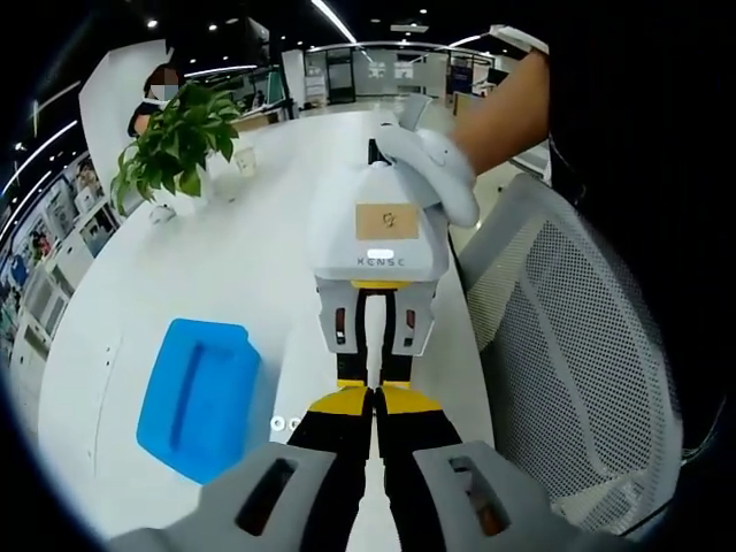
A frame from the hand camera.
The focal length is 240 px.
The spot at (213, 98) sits 35.6 centimeters from the camera.
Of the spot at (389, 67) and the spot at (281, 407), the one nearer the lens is the spot at (281, 407).
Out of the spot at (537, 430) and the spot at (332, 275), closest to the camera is the spot at (332, 275).
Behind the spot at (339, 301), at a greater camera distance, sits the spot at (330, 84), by 447.0 centimeters.
